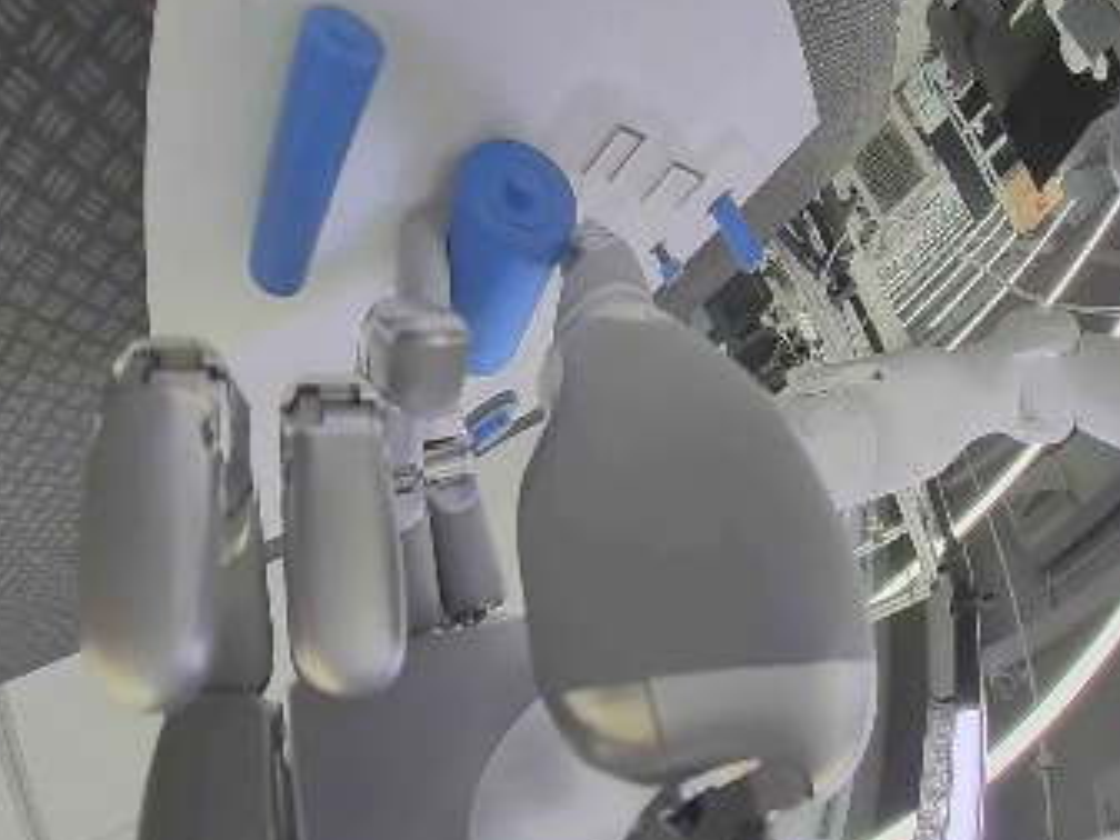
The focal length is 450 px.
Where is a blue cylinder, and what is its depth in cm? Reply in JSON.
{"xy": [335, 65], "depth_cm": 6.1}
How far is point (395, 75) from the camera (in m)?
0.084
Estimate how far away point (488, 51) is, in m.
0.093
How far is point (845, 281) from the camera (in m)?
0.691
